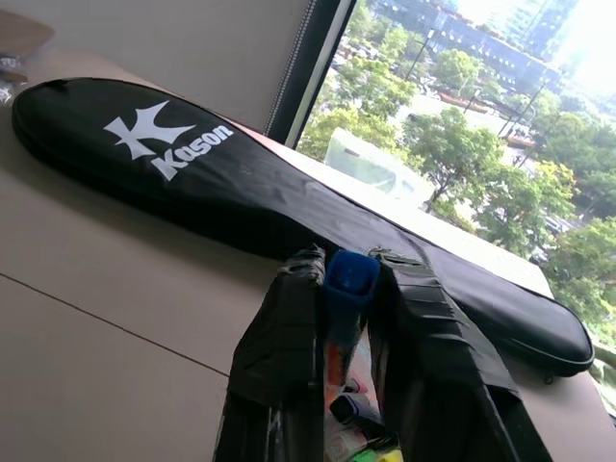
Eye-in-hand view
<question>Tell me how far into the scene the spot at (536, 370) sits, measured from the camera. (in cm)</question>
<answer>37.5</answer>
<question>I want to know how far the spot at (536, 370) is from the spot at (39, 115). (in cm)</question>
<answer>54.2</answer>
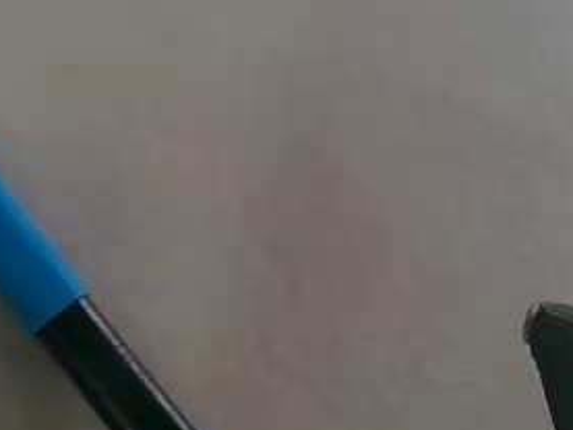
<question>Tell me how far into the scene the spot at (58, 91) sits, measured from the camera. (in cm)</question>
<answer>13.5</answer>
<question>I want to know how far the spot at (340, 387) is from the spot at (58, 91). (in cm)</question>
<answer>6.7</answer>
